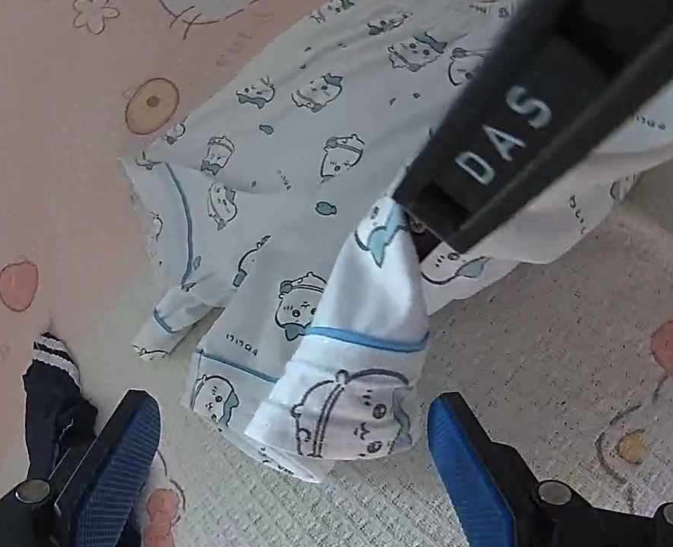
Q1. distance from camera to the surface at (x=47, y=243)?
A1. 44.5 centimeters.

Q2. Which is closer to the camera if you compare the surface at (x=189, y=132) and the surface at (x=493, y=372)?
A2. The surface at (x=493, y=372).

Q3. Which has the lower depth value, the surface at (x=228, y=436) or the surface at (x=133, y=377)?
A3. The surface at (x=228, y=436).

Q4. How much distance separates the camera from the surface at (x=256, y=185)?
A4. 31.2 centimeters.

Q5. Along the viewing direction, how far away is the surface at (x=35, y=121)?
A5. 41.4 centimeters.

